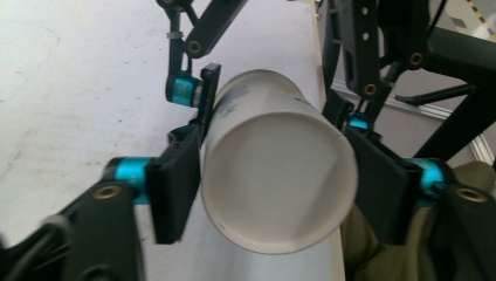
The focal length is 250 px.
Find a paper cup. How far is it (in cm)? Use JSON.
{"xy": [280, 179], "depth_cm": 8.4}
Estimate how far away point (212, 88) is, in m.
0.130
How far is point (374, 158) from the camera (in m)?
0.083
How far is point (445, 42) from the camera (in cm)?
30.4
